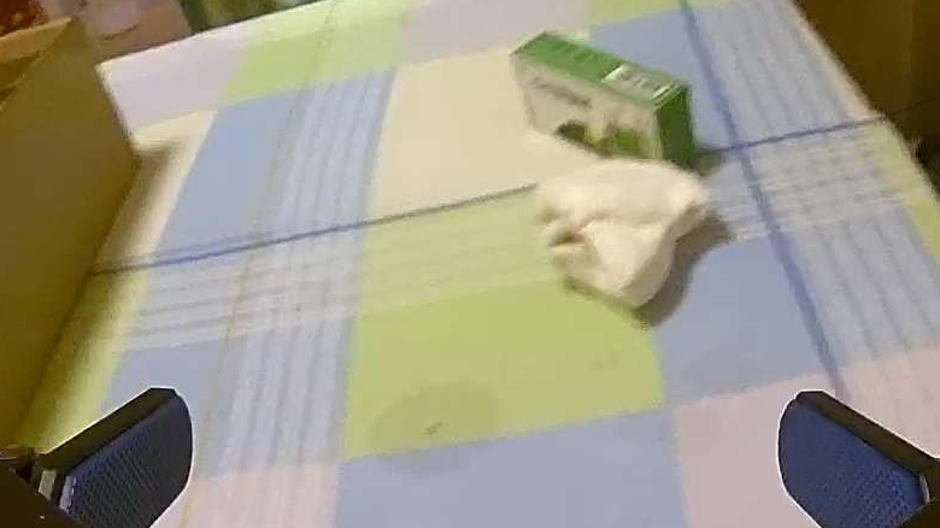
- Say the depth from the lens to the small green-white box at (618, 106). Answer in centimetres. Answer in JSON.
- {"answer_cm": 49.2}
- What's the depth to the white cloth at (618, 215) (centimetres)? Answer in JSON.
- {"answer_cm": 42.8}
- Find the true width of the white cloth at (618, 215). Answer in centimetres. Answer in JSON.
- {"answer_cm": 7.2}
